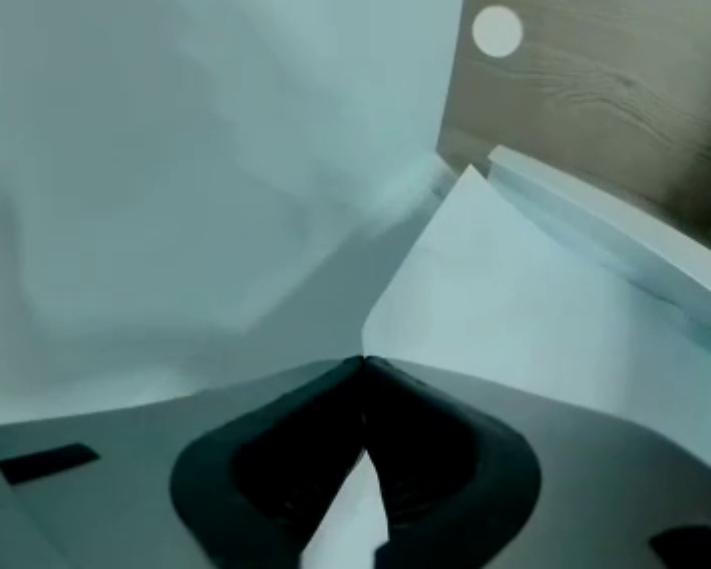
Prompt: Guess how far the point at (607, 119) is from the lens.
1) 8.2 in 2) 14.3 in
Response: 1

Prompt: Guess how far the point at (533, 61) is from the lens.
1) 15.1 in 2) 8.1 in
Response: 2

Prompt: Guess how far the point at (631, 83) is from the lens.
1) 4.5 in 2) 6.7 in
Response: 2

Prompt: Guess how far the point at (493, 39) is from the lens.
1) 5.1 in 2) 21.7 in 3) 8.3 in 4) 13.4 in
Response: 3

